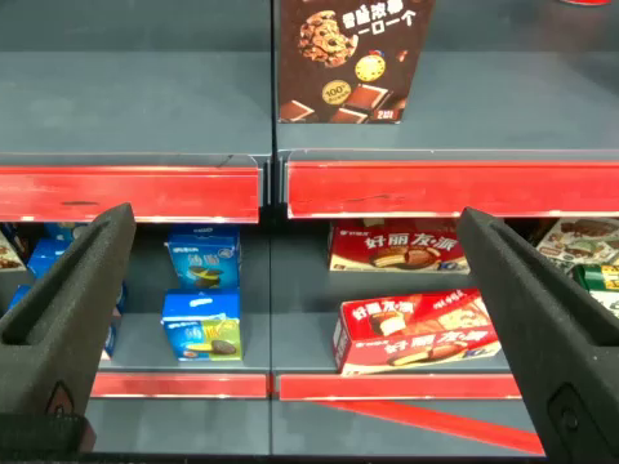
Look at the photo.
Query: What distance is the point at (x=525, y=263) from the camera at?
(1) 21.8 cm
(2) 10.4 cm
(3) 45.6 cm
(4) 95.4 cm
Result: (2) 10.4 cm
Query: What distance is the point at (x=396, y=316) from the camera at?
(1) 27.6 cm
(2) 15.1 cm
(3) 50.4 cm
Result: (3) 50.4 cm
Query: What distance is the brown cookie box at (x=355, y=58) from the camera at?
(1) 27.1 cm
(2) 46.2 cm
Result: (1) 27.1 cm
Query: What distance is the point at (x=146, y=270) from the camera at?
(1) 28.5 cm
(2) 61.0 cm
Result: (2) 61.0 cm
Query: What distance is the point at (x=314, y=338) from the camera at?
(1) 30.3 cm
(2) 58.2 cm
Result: (2) 58.2 cm
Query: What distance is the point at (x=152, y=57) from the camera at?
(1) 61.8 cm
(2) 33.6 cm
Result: (2) 33.6 cm
